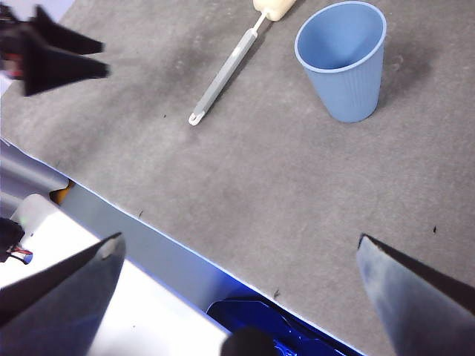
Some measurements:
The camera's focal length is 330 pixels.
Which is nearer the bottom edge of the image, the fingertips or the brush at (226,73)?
The fingertips are nearer the bottom of the image than the brush at (226,73).
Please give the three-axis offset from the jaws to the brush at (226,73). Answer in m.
I'd say 0.023 meters left, 0.037 meters up and 0.385 meters forward.
